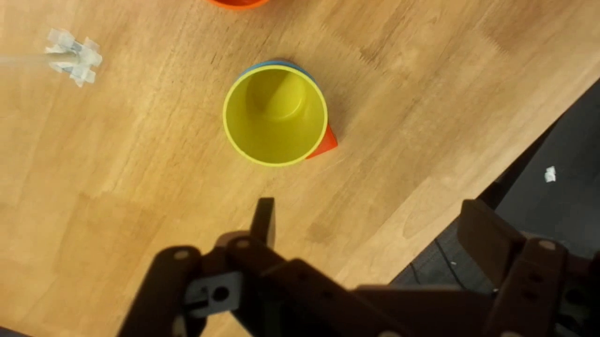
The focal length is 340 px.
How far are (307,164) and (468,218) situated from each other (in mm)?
249

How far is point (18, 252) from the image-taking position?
43.4 centimetres

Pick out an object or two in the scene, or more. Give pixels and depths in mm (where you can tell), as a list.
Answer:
- yellow cup (276, 117): 360 mm
- orange cup (239, 3)
- blue cup (278, 62)

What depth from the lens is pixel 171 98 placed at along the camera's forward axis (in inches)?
13.86

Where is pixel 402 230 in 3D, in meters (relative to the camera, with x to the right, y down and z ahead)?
(0.128, 0.076, 0.436)

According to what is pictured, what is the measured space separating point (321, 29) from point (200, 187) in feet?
0.718

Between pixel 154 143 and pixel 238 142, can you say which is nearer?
pixel 238 142

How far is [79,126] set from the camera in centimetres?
36.2

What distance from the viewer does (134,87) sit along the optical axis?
34.6 centimetres

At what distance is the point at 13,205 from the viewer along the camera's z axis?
40.3cm

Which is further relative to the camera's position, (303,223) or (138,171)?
(303,223)

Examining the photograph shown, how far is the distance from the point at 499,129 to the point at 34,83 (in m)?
0.486

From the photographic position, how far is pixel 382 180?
1.322ft

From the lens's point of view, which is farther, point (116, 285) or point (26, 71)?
point (116, 285)

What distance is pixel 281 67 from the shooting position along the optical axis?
0.802ft

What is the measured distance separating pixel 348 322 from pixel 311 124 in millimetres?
250

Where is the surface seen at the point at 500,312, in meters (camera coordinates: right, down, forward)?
(0.044, 0.031, 0.076)

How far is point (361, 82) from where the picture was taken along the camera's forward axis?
1.152 feet
